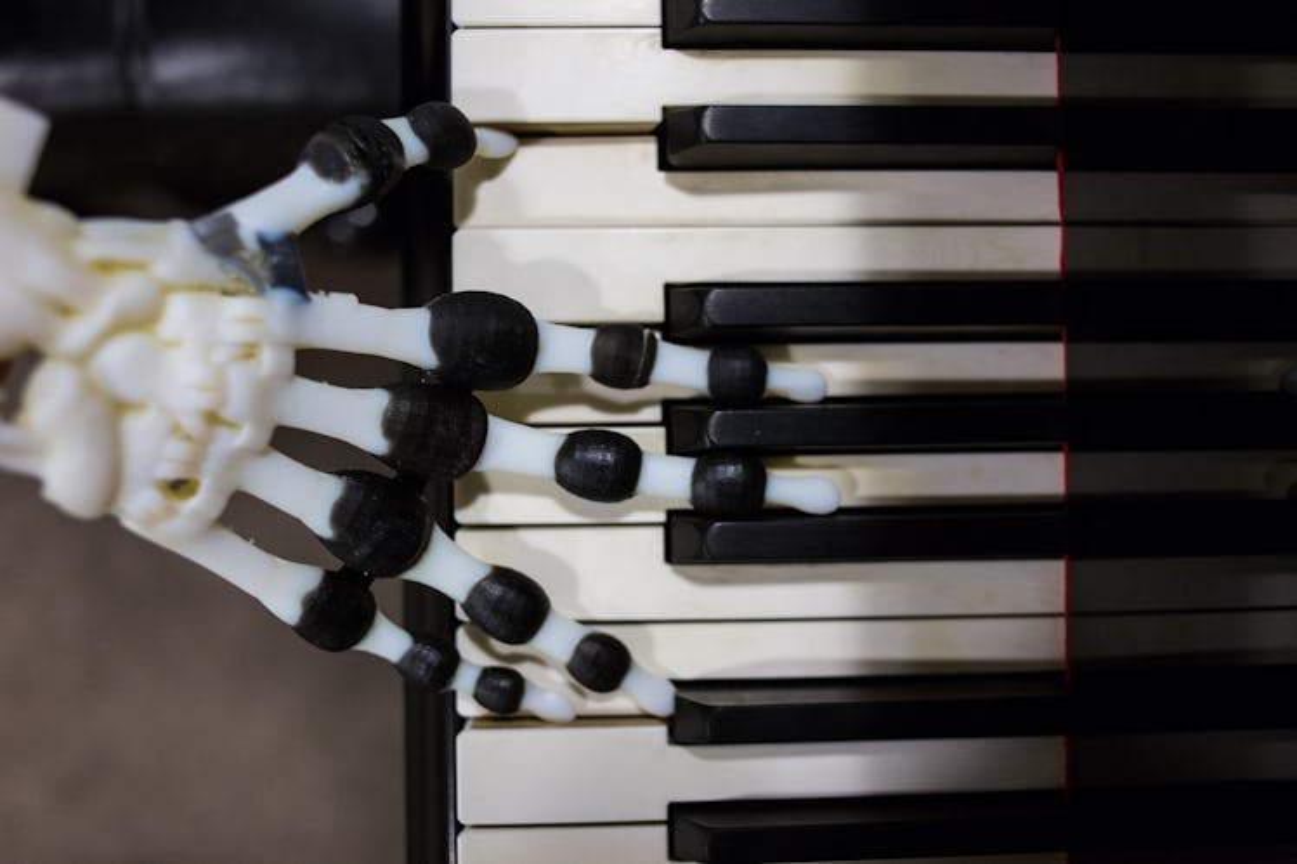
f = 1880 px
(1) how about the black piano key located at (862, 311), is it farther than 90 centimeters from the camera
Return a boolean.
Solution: false
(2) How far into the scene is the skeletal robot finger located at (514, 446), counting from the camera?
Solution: 43.9 centimeters
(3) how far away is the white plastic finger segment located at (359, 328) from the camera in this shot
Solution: 41.5 centimeters
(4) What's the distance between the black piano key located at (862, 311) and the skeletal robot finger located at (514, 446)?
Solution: 9.2 centimeters
